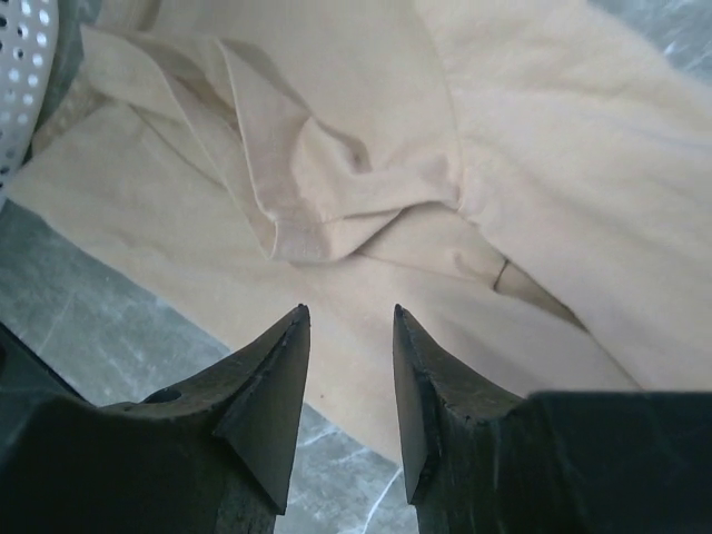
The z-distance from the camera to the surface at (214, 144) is 0.229 m.
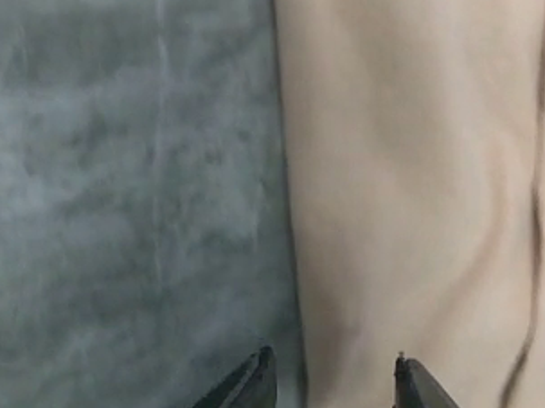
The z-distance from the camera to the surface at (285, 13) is 0.158 m.
